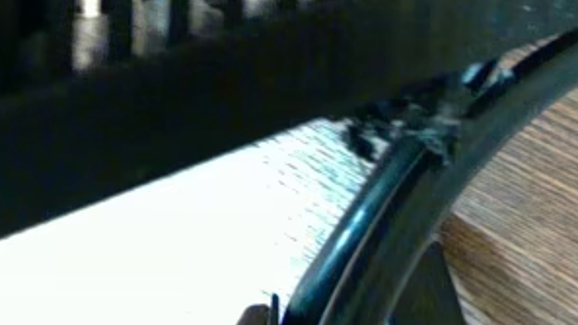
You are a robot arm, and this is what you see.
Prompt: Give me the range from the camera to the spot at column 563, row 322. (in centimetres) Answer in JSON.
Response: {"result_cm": 11.7}

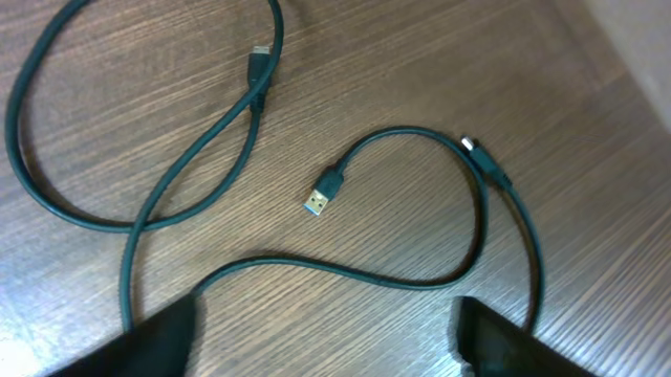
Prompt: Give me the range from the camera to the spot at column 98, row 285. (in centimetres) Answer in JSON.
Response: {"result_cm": 19.2}

